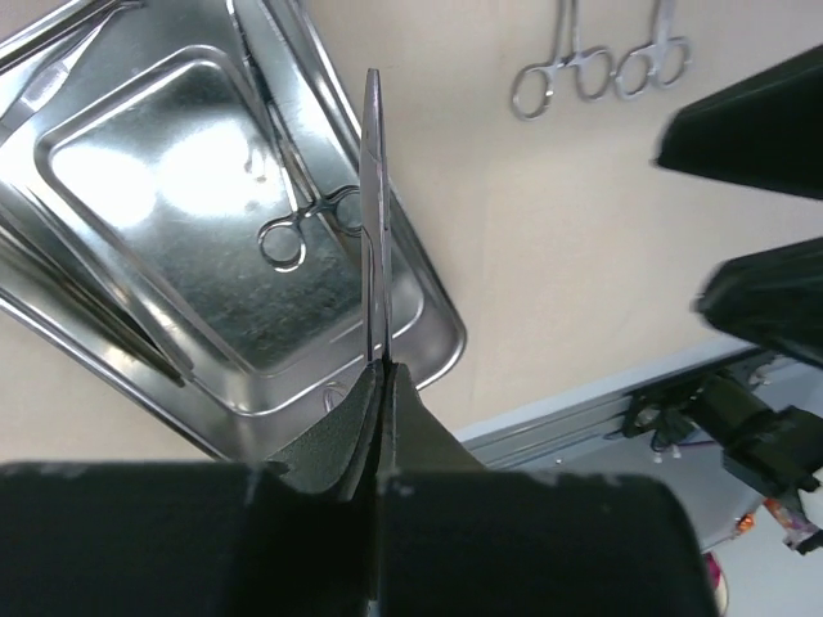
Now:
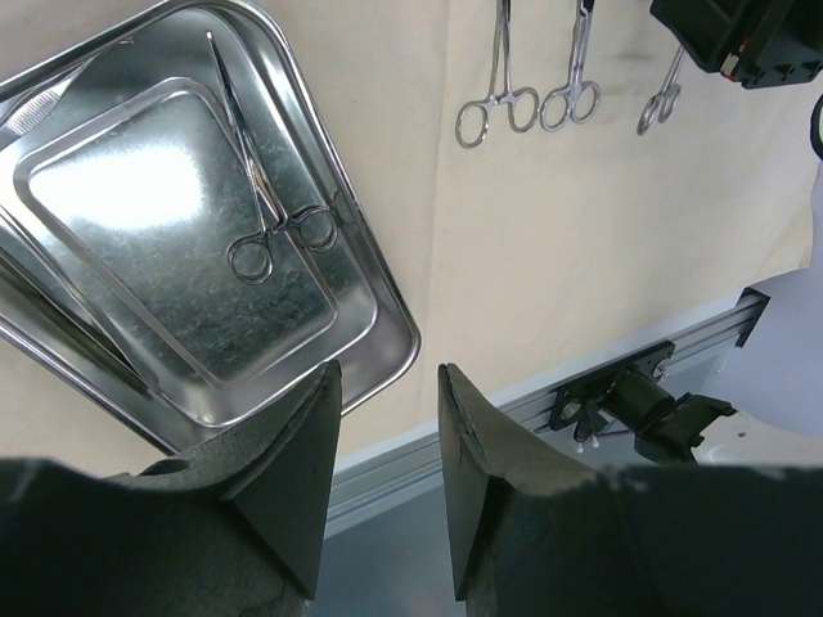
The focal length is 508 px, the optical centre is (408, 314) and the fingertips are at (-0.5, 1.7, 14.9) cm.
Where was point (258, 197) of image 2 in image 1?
[288, 177]
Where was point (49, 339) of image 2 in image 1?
[74, 325]
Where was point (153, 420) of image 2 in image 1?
[184, 408]
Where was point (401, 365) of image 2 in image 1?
[445, 363]
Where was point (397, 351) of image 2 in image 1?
[442, 348]
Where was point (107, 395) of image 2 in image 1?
[133, 383]
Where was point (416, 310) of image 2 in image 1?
[464, 303]
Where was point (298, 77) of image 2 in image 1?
[317, 43]
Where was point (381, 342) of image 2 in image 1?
[425, 337]
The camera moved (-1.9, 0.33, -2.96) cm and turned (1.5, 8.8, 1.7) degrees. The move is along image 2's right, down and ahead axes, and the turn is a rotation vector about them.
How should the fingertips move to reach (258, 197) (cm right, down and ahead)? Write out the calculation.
Match in image 1: (288, 177)
Lens distortion: small
Without the rotation = (288, 177) rotated by (-1.5, -8.8, -1.7) degrees = (199, 190)
Shift in x = 199 - 258 = -59 px
Pixels from centre = 199 - 408 = -209 px
Depth = (focal length × move right - pixels from centre × move ahead) / shift = (508 × (-1.9) - (-209) × (-2.96)) / (-59) = (-965.2 - 618.64) / (-59) = -1583.84 / (-59) = 26.8 cm
Right of the camera = (x - centre x) × depth / focal length = (258 - 408) × 26.8 / 508 = -7.9 cm
Down from the camera = (y - centre y) × depth / focal length = (197 - 314) × 26.8 / 508 = -6.2 cm
Offset = (right, down, depth) - fingertips = (-7.9, -6.2, 26.8) - (-0.5, 1.7, 14.9) = (-7.4, -7.9, 11.9) cm
Between the fingers? no
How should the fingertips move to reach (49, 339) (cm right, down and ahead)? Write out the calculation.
Match in image 1: (74, 325)
Lens distortion: small
Without the rotation = (74, 325) rotated by (-1.5, -8.8, -1.7) degrees = (-51, 353)
Shift in x = -51 - 49 = -100 px
Pixels from centre = -51 - 408 = -459 px
Depth = (focal length × move right - pixels from centre × move ahead) / shift = (508 × (-1.9) - (-459) × (-2.96)) / (-100) = (-965.2 - 1358.64) / (-100) = -2323.84 / (-100) = 23.2 cm
Right of the camera ≈ -16.7 cm
Down from the camera ≈ 1.2 cm
Offset = (right, down, depth) - fingertips = (-16.7, 1.2, 23.2) - (-0.5, 1.7, 14.9) = (-16.2, -0.5, 8.3) cm
Between the fingers? no
